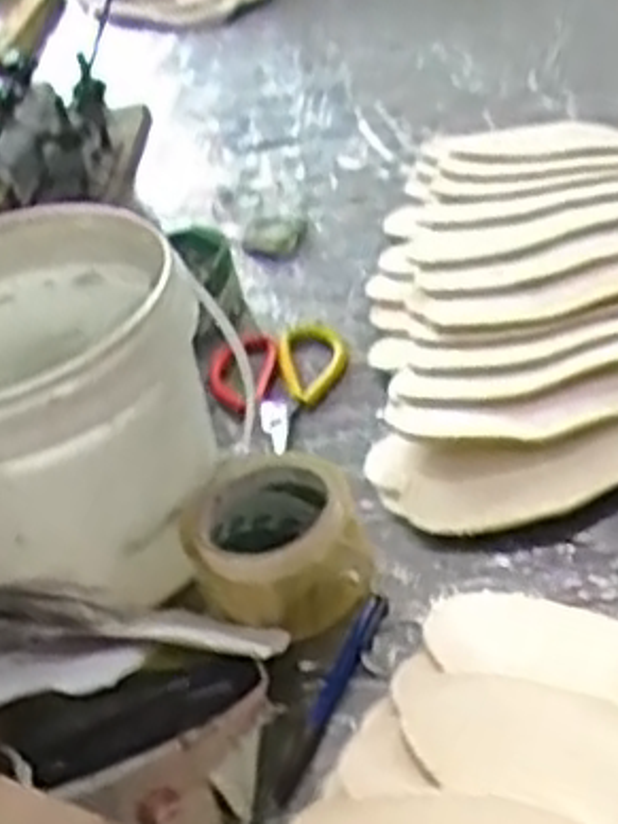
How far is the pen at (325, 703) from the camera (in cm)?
71.5
